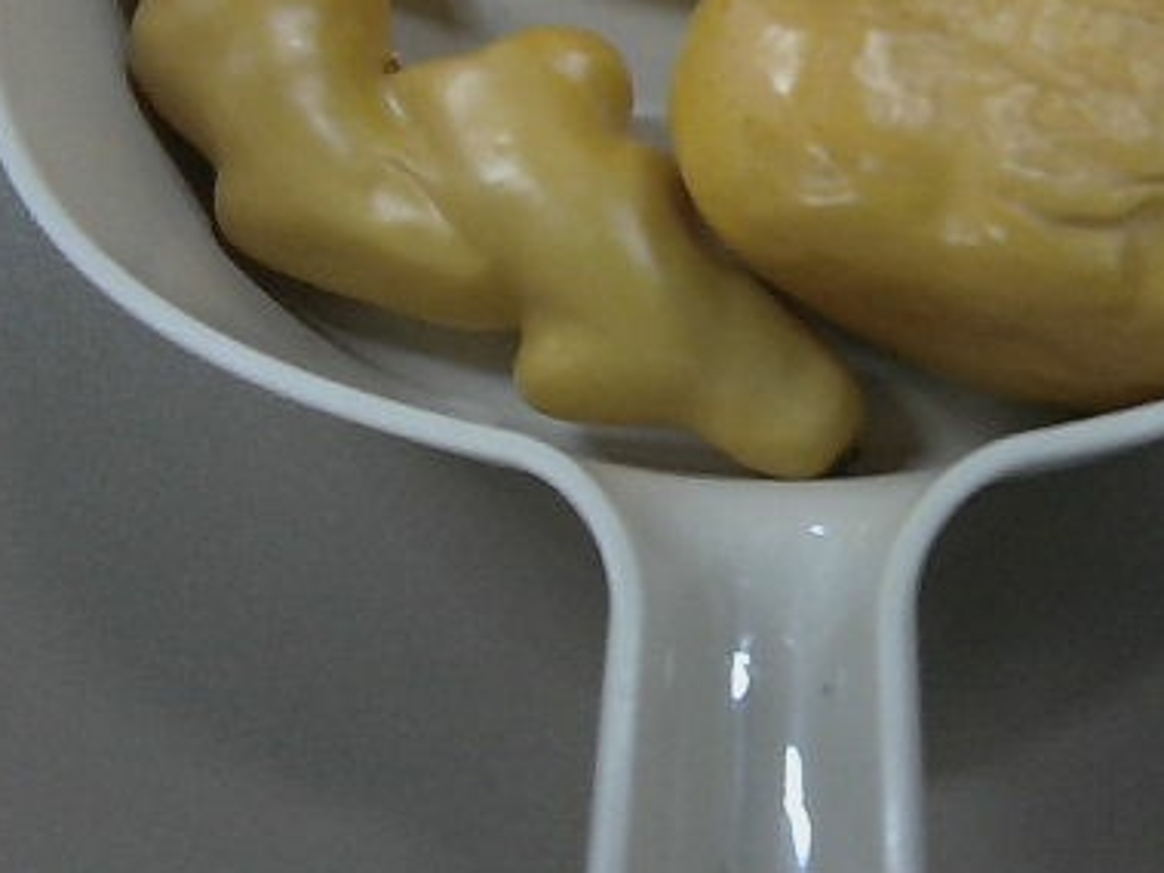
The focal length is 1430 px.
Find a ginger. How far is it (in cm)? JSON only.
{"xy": [474, 189], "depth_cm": 19.0}
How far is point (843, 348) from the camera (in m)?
0.21
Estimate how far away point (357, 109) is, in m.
0.20
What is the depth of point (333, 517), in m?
0.21
